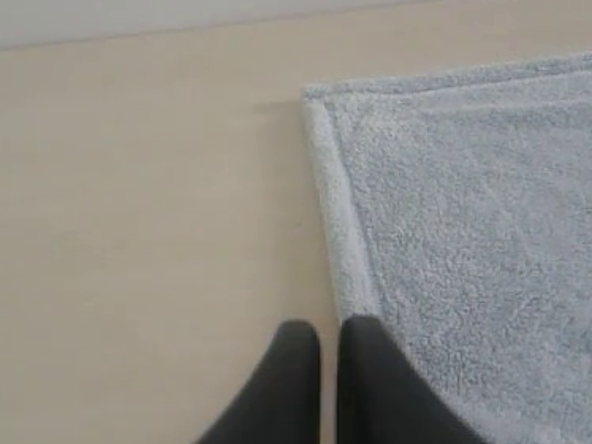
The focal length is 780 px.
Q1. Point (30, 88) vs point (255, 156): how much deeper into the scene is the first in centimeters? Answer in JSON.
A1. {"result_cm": 11.6}

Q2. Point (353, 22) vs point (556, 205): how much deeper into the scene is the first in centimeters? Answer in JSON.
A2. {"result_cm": 21.8}

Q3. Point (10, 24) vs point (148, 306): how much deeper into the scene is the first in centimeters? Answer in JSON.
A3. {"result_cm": 25.9}

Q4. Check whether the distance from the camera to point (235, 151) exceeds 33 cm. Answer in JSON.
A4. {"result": true}

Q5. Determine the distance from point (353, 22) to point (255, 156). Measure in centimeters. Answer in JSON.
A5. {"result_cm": 20.0}

